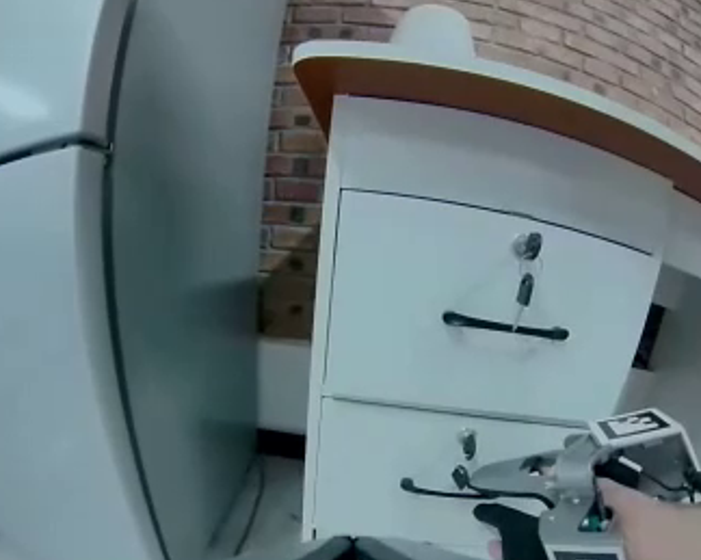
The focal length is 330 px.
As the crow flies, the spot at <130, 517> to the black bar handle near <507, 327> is 0.447 m.
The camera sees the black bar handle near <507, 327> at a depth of 0.258 m.
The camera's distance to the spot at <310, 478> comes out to 0.307 m.
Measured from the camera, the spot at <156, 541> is 0.301 m away.
